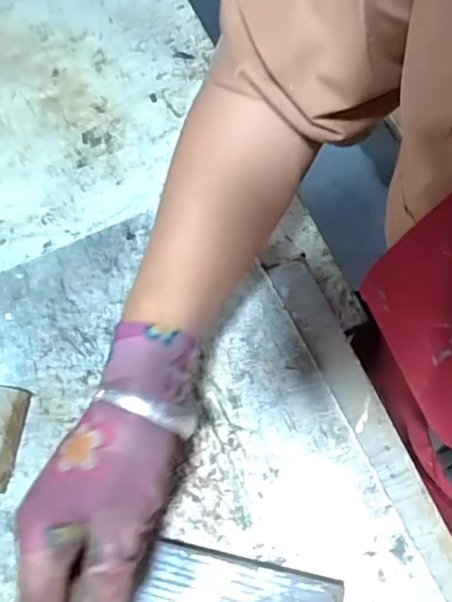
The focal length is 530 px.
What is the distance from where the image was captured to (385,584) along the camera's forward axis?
0.327 metres

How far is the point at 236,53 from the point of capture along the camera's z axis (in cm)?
28.4

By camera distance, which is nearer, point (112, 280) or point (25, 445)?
point (25, 445)

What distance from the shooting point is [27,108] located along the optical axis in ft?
1.753

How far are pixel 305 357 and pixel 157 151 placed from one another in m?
0.242

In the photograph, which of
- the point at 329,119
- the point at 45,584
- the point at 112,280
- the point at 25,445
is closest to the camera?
the point at 45,584

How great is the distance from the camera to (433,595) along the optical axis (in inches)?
12.73

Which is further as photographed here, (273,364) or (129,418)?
(273,364)

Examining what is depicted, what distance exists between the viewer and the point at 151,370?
278mm

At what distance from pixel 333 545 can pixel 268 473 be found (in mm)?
62

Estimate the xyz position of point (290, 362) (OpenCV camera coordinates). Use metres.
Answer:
(0.050, 0.047, 0.392)

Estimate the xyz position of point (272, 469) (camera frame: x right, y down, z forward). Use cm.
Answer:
(3.3, 11.8, 36.2)

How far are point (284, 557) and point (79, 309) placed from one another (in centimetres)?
23.8

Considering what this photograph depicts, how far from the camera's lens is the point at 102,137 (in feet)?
1.685

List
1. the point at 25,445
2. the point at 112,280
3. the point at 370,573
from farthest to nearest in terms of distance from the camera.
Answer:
the point at 112,280 > the point at 25,445 > the point at 370,573

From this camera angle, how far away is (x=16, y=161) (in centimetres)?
50.6

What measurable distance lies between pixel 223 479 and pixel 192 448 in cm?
3.0

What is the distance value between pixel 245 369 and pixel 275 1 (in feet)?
0.779

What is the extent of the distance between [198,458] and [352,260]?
25.9cm

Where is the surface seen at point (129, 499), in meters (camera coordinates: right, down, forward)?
(-0.045, 0.096, 0.254)

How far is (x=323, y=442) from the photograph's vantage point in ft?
1.196

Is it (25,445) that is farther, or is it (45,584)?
(25,445)

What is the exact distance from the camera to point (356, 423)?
375mm
